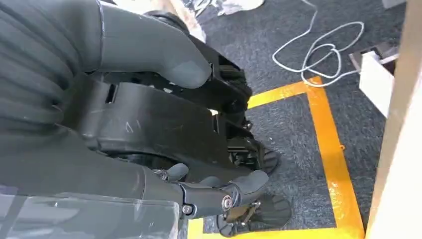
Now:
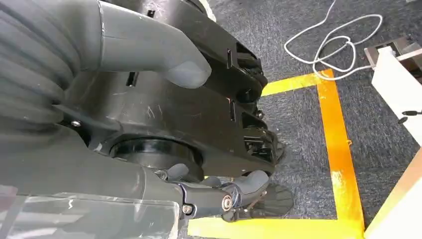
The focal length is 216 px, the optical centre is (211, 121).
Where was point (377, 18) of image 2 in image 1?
[359, 25]
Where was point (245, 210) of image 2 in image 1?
[243, 224]
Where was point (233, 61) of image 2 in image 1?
[215, 74]
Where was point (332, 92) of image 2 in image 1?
[321, 99]
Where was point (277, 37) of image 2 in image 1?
[265, 48]
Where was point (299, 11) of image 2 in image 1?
[285, 22]
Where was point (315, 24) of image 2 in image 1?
[301, 34]
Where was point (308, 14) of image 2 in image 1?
[293, 25]
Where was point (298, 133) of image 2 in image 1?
[292, 141]
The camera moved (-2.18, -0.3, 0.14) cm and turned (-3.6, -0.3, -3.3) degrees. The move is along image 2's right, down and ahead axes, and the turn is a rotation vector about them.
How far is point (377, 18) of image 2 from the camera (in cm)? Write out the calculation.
Match in image 1: (359, 25)
Lens distortion: small
With the camera's turn undone = (359, 25) rotated by (3.6, 0.3, 3.3) degrees = (371, 17)
Parallax in x = 371 - 377 = -6 px, too small to triangulate
Estimated depth ≈ 79.0 cm
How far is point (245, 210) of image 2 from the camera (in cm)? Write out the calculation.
Match in image 1: (243, 224)
Lens distortion: small
With the camera's turn undone = (243, 224) rotated by (3.6, 0.3, 3.3) degrees = (238, 210)
Parallax in x = 238 - 245 = -7 px, too small to triangulate
Estimated depth ≈ 63.1 cm
